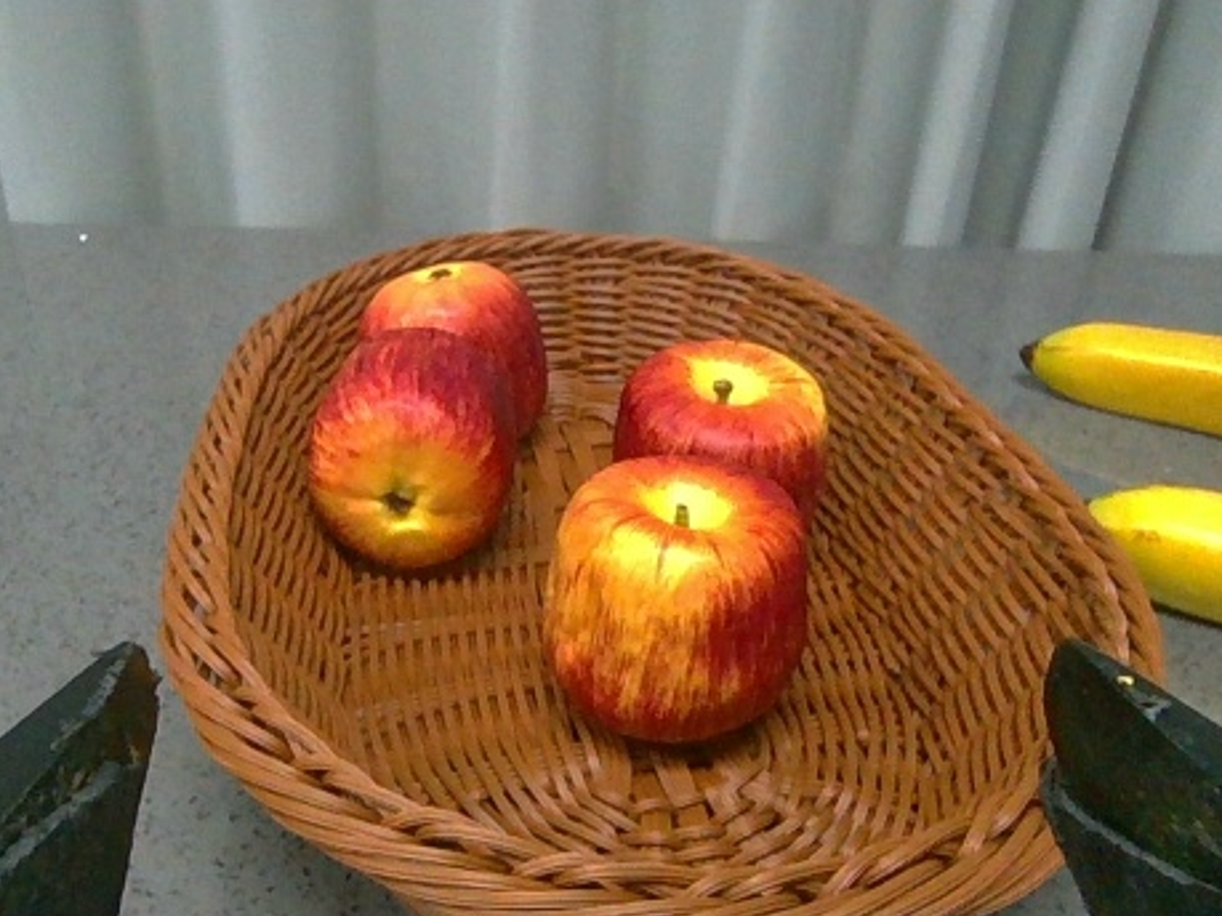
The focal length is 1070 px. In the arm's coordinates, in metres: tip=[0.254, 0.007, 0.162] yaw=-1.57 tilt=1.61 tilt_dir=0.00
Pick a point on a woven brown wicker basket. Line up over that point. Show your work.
Woven brown wicker basket: pixel (632, 880)
Where the gripper would land: below the picture
Error right in the picture ≈ 0.017 m
Error up in the picture ≈ 0.040 m
Picture right, in the arm's axes = (cos(yaw), sin(yaw)) = (cos(-1.57), sin(-1.57)) = (0.001, -1.000)
Picture up, in the arm's axes = (-sin(yaw), cos(yaw)) = (1.000, 0.001)
Move = error right * picture right + error up * picture up = 0.017 * (0.001, -1.000) + 0.040 * (1.000, 0.001) = (0.040, -0.017) m
Target = tip + move = (0.254, 0.007) + (0.040, -0.017) = (0.294, -0.010) m
Length of the move = sqrt(0.040^2 + (-0.017)^2) = 0.043 m
Already lined up (within 0.02 m)? 0.043 >= 0.02, so no
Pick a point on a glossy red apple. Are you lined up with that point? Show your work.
Glossy red apple: pixel (467, 299)
Where the gripper would land: below the picture
Error right in the picture ≈ -0.013 m
Error up in the picture ≈ 0.268 m
Picture right, in the arm's axes = (cos(yaw), sin(yaw)) = (cos(-1.57), sin(-1.57)) = (0.001, -1.000)
Picture up, in the arm's axes = (-sin(yaw), cos(yaw)) = (1.000, 0.001)
Move = error right * picture right + error up * picture up = -0.013 * (0.001, -1.000) + 0.268 * (1.000, 0.001) = (0.268, 0.013) m
Target = tip + move = (0.254, 0.007) + (0.268, 0.013) = (0.522, 0.020) m
Length of the move = sqrt(0.268^2 + 0.013^2) = 0.268 m
Lined up (within 0.02 m)? 0.268 >= 0.02, so no
